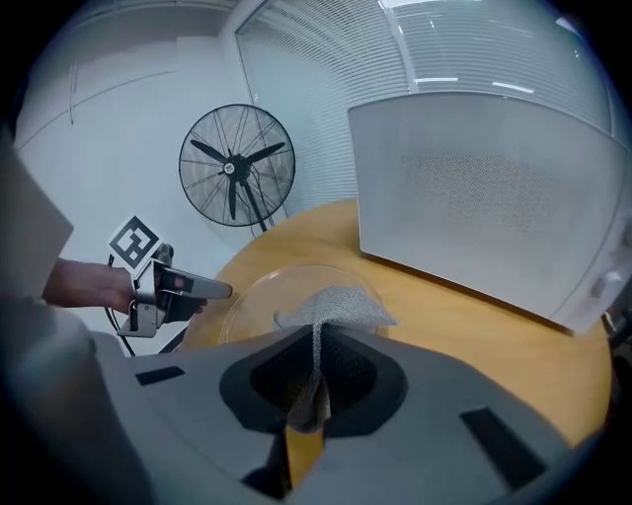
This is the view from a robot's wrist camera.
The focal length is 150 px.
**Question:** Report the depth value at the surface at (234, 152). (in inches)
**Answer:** 28.1 in

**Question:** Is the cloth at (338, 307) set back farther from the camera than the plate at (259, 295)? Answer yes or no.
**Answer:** no

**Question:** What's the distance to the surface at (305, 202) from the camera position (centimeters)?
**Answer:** 114.8 cm

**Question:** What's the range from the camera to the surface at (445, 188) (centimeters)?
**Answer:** 13.2 cm

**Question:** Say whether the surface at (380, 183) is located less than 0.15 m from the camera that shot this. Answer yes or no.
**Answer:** no

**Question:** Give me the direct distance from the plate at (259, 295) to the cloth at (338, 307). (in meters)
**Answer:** 0.206 m

